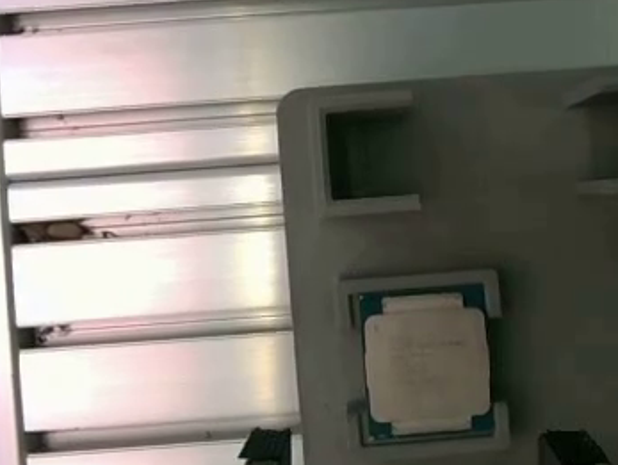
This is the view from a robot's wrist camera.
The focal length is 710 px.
The 3D distance between the surface at (351,225) and the surface at (501,253) comes to 0.056 m.
The 3D distance between the surface at (285,392) and the surface at (143,285) comes to 0.067 m.
The 3D distance between the surface at (576,362) and the surface at (405,241) comes to 0.079 m.
In this image, the depth of the surface at (405,241) is roughly 0.260 m.
